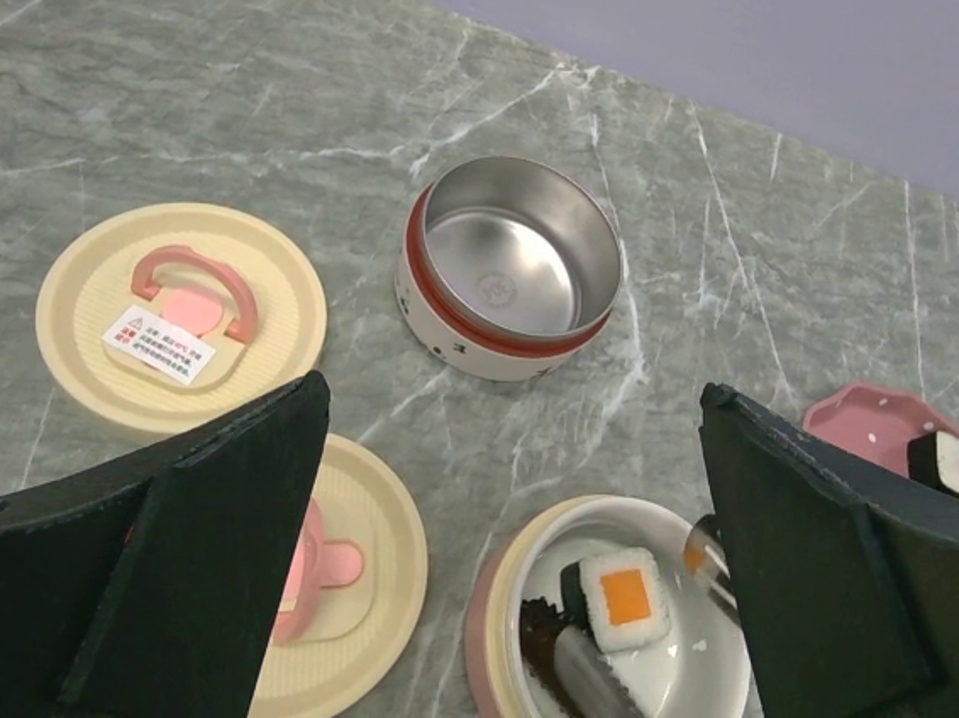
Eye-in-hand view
you're the gripper. is the orange-topped food block at [617, 596] less than 17 inches from your fingertips? -> Yes
tcp to the empty steel bowl at [512, 270] along the approach axis, how far
(in inches) Round it. Leave out the unit. -> 7
